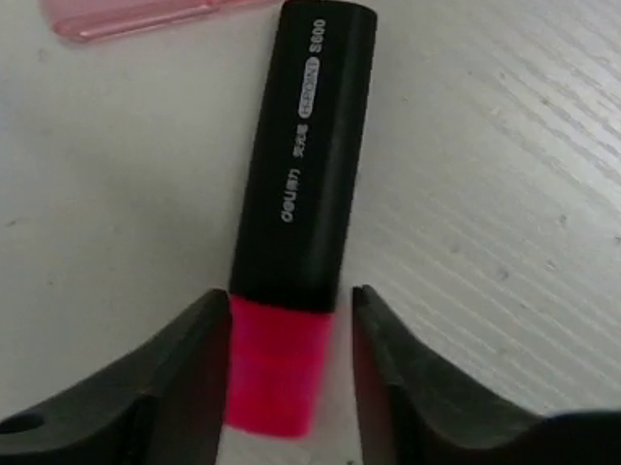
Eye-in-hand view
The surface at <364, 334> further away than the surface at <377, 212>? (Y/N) N
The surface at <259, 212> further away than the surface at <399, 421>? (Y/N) Y
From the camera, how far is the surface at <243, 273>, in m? The camera depth at the surface at <243, 273> is 0.153 m.
